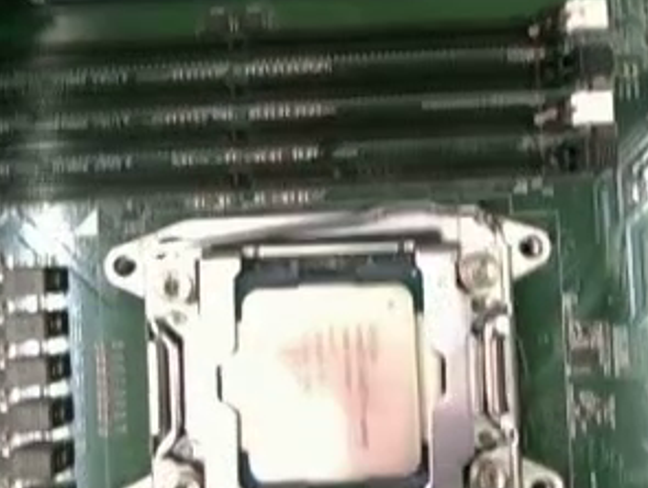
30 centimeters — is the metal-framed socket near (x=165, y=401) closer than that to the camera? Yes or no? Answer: Yes
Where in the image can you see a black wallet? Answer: No black wallet in this image
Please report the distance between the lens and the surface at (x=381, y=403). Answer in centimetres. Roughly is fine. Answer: 19
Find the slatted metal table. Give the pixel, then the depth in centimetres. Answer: Not in the image
